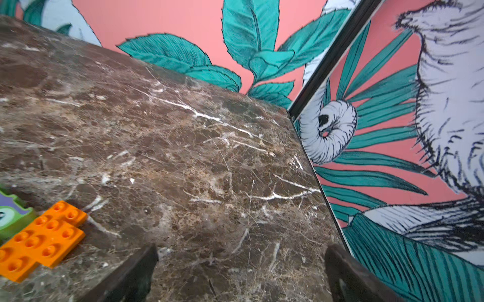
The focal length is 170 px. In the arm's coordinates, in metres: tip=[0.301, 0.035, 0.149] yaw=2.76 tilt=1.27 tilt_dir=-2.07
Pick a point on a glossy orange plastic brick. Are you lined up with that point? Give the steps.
Glossy orange plastic brick: pixel (51, 236)
Spot straight below the gripper: (194, 294)
Offset right in the picture: about -0.144 m
Offset up in the picture: about 0.033 m
Picture right, in the arm's axes = (cos(yaw), sin(yaw)) = (cos(2.76), sin(2.76)) = (-0.928, 0.372)
Picture up, in the arm's axes = (-sin(yaw), cos(yaw)) = (-0.372, -0.928)
Move = offset right * picture right + offset up * picture up = -0.144 * (-0.928, 0.372) + 0.033 * (-0.372, -0.928) = (0.121, -0.084) m
Goal = tip + move = (0.301, 0.035) + (0.121, -0.084) = (0.422, -0.049) m
Distance to move = sqrt(0.121^2 + (-0.084)^2) = 0.147 m
Lined up (within 0.02 m)? 0.147 >= 0.02, so no
